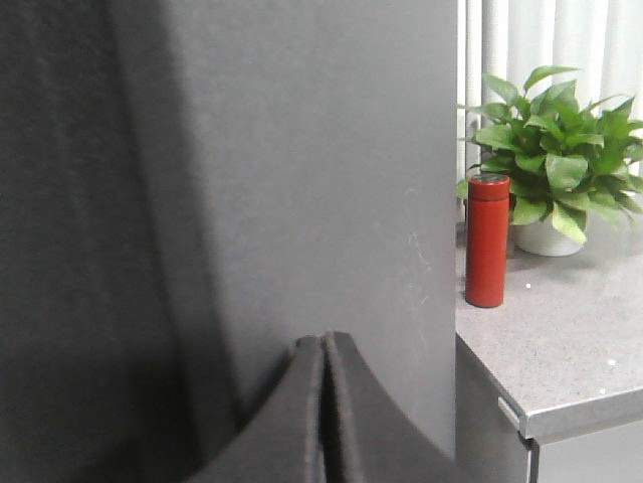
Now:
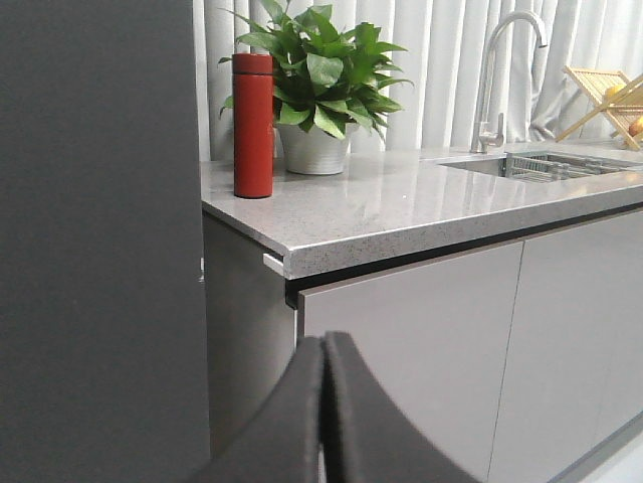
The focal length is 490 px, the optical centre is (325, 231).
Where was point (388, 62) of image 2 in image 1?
[642, 142]
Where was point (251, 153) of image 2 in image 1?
[484, 268]
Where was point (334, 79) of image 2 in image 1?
[576, 182]
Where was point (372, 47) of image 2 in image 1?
[622, 131]
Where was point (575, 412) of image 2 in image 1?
out of view
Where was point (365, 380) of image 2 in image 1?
on the gripper
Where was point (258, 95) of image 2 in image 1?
[494, 218]
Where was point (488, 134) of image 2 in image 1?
out of view
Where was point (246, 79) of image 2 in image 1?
[482, 206]
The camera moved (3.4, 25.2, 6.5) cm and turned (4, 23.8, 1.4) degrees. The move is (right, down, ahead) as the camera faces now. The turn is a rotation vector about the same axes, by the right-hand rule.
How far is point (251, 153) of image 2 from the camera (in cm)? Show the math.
In image 1: (484, 268)
Lens distortion: small
With the camera's turn undone = (484, 268) rotated by (-4, -23.8, -1.4) degrees = (277, 299)
Parallax in y = 299 - 153 = 146 px
Pixels from centre = 299 - 231 = 68 px
Depth = (focal length * move down - pixels from centre * move ahead) / parallax = (490 * 25.2 - 68 * 6.5) / 146 = (12348 - 442) / 146 = 11906 / 146 = 81.5 cm
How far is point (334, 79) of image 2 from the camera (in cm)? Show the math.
In image 1: (576, 182)
Lens distortion: small
With the camera's turn undone = (576, 182) rotated by (-4, -23.8, -1.4) degrees = (352, 217)
Parallax in y = 217 - 79 = 138 px
Pixels from centre = 217 - 231 = -14 px
Depth = (focal length * move down - pixels from centre * move ahead) / parallax = (490 * 25.2 - (-14) * 6.5) / 138 = (12348 - (-91)) / 138 = 12439 / 138 = 90.1 cm
